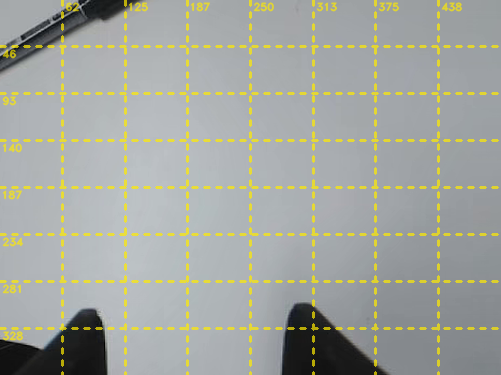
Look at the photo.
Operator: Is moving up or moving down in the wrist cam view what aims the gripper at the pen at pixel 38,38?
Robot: Up
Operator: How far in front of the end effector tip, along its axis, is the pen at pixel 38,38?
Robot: ~8.2 inches
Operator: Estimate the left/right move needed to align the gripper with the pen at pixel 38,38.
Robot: 3.2 inches to the left
